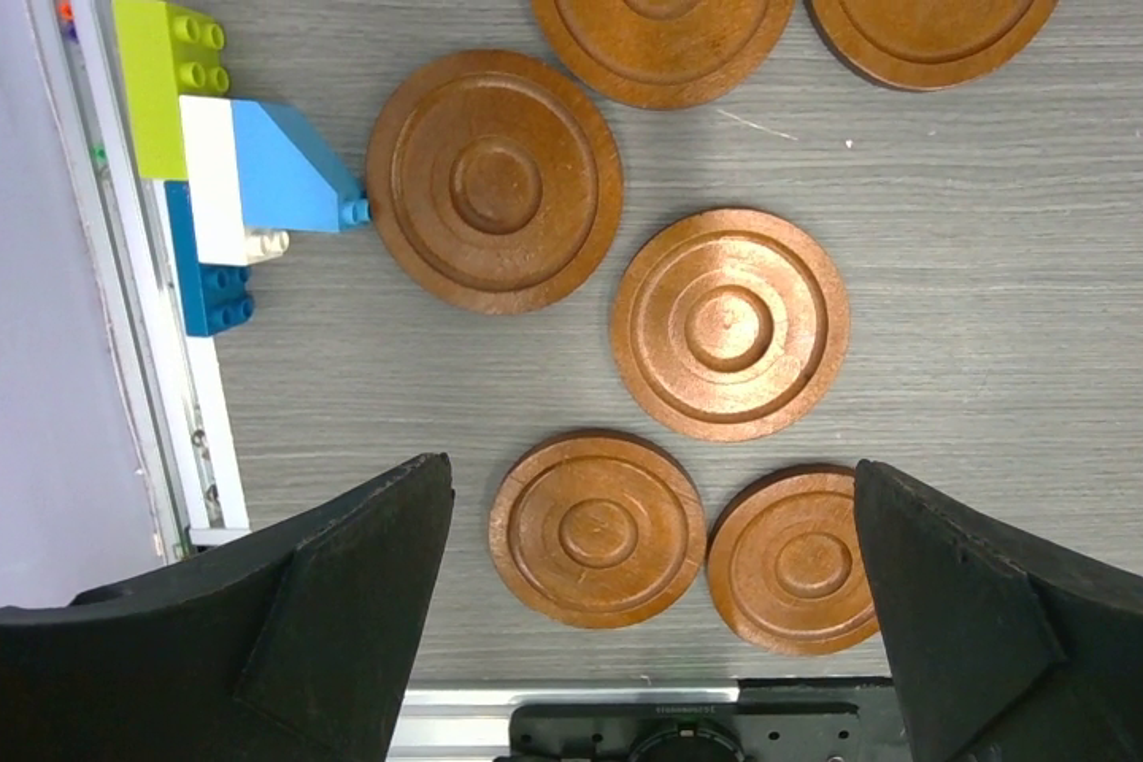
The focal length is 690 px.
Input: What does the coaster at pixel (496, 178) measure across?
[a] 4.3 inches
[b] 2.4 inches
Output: [a]
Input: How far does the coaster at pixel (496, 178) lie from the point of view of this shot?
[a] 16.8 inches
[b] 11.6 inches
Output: [b]
